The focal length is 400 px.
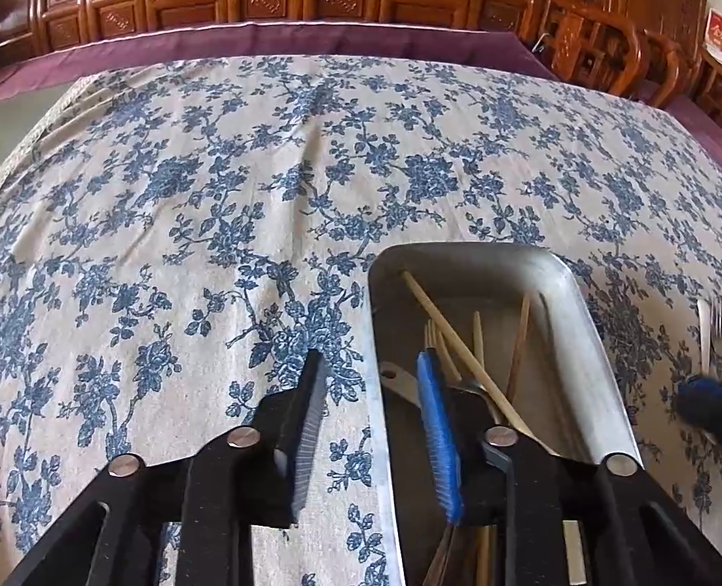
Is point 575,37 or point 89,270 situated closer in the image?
point 89,270

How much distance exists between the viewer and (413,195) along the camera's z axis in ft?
1.059

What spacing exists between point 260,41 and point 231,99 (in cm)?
55.2

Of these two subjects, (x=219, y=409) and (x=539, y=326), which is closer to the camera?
(x=219, y=409)

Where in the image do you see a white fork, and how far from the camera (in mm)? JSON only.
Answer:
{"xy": [705, 326], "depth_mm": 253}

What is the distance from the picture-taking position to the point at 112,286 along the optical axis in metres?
0.245

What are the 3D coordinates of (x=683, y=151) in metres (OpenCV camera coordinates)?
(0.526, -0.219, 0.468)

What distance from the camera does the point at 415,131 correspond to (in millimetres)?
385

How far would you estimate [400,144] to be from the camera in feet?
1.209

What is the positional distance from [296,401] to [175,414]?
0.458 feet

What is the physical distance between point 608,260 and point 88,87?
66.9cm

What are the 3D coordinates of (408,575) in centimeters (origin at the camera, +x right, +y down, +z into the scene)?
(2.2, 14.0, 16.1)

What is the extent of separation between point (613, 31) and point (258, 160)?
84.1 centimetres

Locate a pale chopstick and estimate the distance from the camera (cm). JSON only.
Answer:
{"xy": [440, 320], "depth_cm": 21.8}

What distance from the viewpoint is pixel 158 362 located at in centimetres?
21.8

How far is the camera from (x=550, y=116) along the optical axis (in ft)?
1.467

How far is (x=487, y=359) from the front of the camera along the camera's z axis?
9.28 inches

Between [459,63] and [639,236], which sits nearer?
[639,236]

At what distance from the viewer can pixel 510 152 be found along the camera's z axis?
14.94 inches

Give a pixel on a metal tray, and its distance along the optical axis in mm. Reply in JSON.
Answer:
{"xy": [565, 317], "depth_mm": 217}
